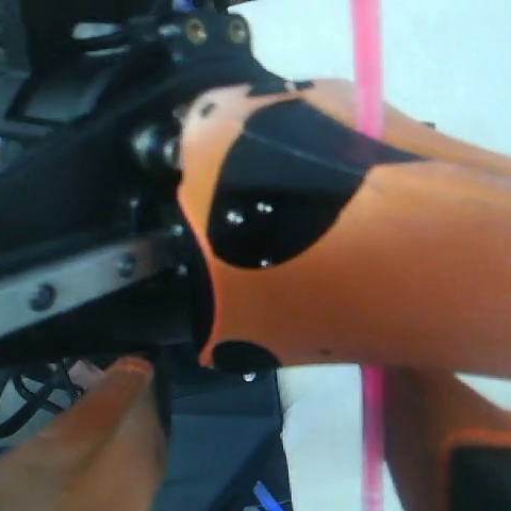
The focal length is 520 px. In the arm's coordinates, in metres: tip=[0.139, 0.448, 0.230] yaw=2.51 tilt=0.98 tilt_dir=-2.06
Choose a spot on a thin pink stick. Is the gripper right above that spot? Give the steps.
Thin pink stick: pixel (376, 417)
Going straight down, the gripper lands at: (271, 380)
Gap right in the image ≈ 0.023 m
Gap up in the image ≈ -0.009 m
Image right, in the arm's axes = (cos(yaw), sin(yaw)) = (cos(2.51), sin(2.51)) = (-0.807, 0.590)
Image up, in the arm's axes = (-sin(yaw), cos(yaw)) = (-0.590, -0.807)
Move = gap right * image right + gap up * image up = 0.023 * (-0.807, 0.590) + (-0.009) * (-0.590, -0.807) = (-0.013, 0.021) m
Goal = tip + move = (0.139, 0.448) + (-0.013, 0.021) = (0.126, 0.469) m
Distance to move = sqrt((-0.013)^2 + 0.021^2) = 0.025 m
Lined up (within 0.02 m)? 0.025 >= 0.02, so no
